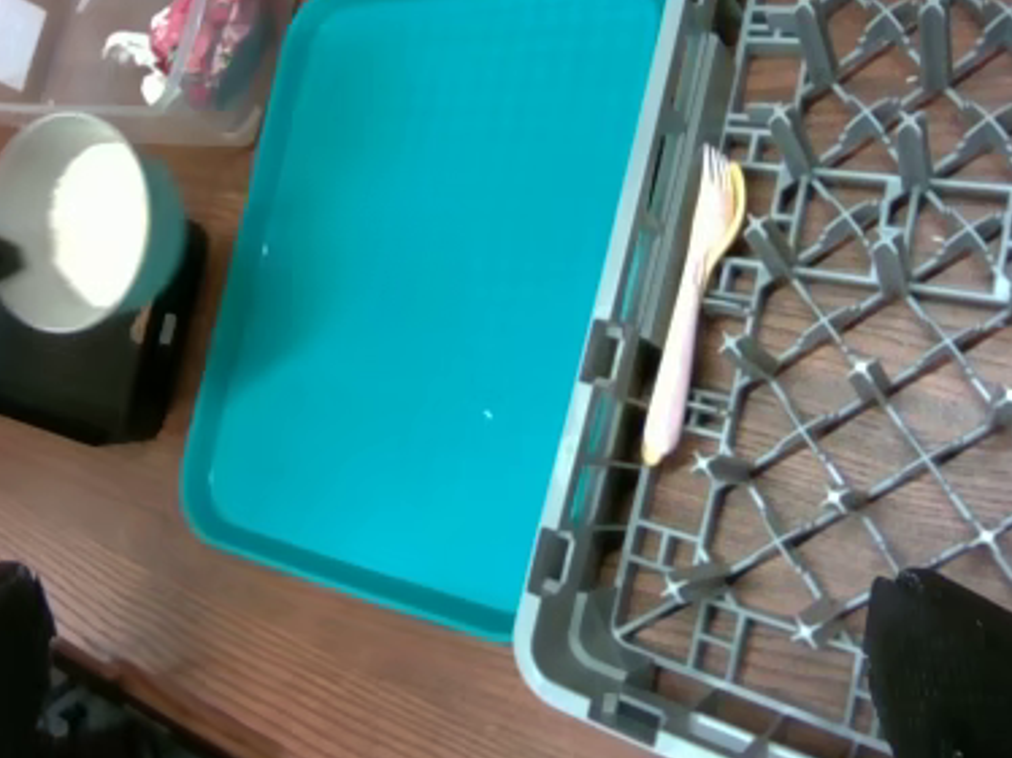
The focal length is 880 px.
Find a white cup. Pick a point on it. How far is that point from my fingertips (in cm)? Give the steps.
Where the fingertips would meet: pixel (456, 613), depth ≈ 9.5 cm
White cup: pixel (82, 204), depth ≈ 52.4 cm
Ahead = object depth - fingertip depth = 52.4 - 9.5 = 42.9 cm
Right of the fingertips ≈ -22.4 cm
Down from the fingertips ≈ -8.6 cm
Total distance = √(ahead² + right² + down²) = √(42.9² + (-22.4)² + (-8.6)²) = 49.2 cm
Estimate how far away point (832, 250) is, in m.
0.440
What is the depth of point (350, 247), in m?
0.604
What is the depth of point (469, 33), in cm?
59.5
